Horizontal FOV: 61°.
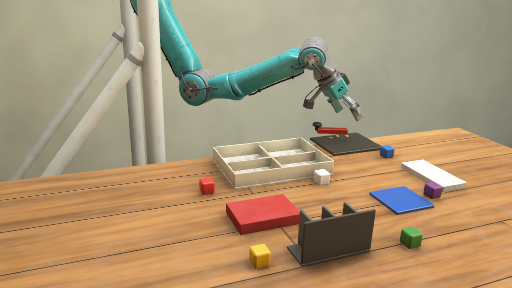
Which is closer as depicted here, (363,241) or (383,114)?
(363,241)

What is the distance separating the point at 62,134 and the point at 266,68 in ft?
4.49

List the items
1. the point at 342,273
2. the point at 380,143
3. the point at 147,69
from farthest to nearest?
the point at 380,143
the point at 147,69
the point at 342,273

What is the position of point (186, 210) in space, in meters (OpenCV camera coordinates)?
(-0.145, 0.138, 0.902)

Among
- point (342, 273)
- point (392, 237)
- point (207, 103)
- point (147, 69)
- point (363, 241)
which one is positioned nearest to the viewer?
point (342, 273)

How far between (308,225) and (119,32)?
1.24m

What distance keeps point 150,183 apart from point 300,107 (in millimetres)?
1723

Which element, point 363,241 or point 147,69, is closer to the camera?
point 363,241

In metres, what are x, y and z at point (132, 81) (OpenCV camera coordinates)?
(-0.486, -0.246, 1.704)

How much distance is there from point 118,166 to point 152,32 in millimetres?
1322

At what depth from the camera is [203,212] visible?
0.90 metres

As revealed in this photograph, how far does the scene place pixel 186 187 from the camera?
1001 millimetres

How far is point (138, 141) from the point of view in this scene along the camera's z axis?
179.5 centimetres

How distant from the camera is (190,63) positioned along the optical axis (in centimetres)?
135.3

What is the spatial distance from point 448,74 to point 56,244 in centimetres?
284.4

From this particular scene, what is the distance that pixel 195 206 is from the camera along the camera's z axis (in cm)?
91.9

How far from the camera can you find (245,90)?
4.307ft

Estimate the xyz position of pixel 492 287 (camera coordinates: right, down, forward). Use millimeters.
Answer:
(380, 231, 696)

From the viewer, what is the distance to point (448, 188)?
1018 millimetres

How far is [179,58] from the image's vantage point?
1.36 metres

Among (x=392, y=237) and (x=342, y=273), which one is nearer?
(x=342, y=273)

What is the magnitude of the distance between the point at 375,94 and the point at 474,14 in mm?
872

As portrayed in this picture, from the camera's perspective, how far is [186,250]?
768mm
